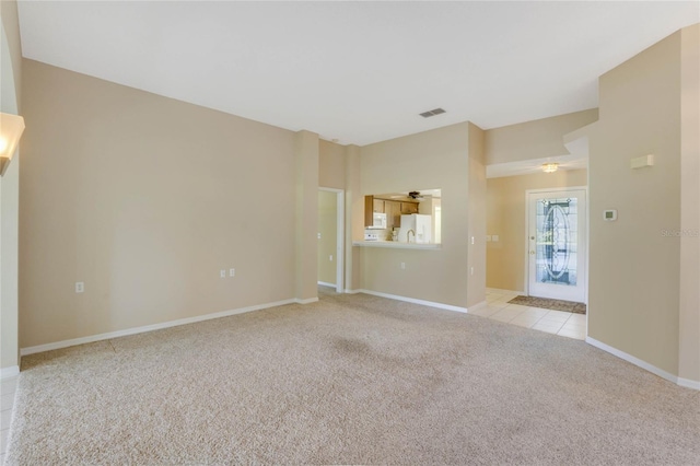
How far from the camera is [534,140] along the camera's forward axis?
4902 millimetres

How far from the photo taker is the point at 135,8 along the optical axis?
250cm

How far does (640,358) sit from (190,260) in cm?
517

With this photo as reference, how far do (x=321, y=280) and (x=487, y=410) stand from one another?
18.0ft

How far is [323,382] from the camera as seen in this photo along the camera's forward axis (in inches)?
107

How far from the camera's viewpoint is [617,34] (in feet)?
9.08

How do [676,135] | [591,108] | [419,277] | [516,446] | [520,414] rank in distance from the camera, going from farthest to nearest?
[419,277], [591,108], [676,135], [520,414], [516,446]

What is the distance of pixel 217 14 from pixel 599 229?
14.0ft

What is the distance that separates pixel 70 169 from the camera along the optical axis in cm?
349

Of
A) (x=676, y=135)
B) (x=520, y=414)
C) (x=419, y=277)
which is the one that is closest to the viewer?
(x=520, y=414)

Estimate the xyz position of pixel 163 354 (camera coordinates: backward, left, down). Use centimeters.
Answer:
(-327, 189, 124)

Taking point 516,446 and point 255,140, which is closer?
point 516,446

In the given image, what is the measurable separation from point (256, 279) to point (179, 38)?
334cm

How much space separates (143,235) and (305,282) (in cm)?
252

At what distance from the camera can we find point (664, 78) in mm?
2887

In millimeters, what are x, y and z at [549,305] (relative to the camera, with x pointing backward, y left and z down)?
(-5617, -3473, 1265)

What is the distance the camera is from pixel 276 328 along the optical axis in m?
4.17

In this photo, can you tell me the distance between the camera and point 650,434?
6.79 feet

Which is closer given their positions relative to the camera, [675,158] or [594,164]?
[675,158]

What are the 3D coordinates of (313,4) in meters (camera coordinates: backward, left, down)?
(-2.41, 0.27, -1.71)

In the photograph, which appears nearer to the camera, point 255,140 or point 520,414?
point 520,414

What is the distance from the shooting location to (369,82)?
367 centimetres

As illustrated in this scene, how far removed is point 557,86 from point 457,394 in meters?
3.56
